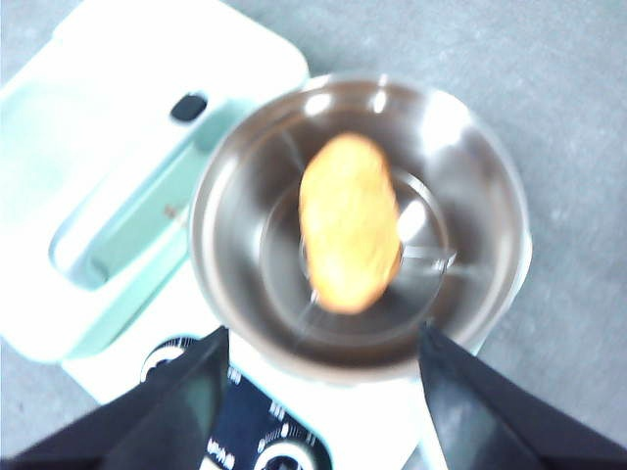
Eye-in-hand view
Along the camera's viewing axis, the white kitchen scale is 28.4 cm out.
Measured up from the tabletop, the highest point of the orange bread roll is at 14.0 cm.
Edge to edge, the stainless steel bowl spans 15.1 cm.
